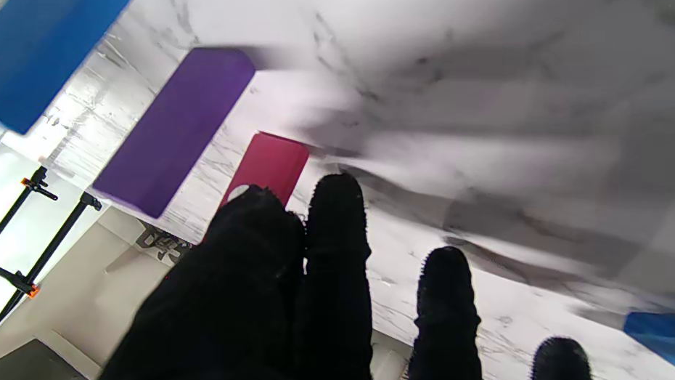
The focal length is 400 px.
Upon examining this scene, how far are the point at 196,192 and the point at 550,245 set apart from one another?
23.2 cm

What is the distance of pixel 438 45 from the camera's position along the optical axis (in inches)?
2.63

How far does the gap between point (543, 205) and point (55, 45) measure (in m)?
0.100

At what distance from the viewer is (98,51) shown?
136 millimetres

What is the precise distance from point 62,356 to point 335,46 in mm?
1034

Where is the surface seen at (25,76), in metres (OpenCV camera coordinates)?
(-0.049, -0.018, 0.063)

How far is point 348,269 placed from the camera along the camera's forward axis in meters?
0.109

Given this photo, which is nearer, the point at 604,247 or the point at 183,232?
the point at 604,247

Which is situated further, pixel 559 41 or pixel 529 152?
pixel 529 152

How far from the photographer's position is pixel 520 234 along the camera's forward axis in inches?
4.30

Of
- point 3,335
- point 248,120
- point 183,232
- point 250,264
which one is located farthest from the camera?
point 3,335

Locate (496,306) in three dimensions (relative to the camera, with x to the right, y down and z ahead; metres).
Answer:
(0.073, 0.054, 0.179)

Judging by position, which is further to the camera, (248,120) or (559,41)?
(248,120)

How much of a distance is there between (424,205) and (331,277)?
0.037 meters

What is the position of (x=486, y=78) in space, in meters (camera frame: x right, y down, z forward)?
(0.025, -0.018, 0.068)

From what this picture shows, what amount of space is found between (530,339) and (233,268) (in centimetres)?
18.9

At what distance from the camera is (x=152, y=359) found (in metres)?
0.053

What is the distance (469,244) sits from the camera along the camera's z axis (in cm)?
13.6

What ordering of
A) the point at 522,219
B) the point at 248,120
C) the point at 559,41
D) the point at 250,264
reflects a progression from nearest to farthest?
the point at 559,41, the point at 250,264, the point at 522,219, the point at 248,120

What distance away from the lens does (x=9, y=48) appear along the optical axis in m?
0.065

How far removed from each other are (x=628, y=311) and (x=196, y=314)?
5.01 inches

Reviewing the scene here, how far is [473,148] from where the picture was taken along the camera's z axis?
0.086 meters

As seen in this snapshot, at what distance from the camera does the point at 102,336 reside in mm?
839
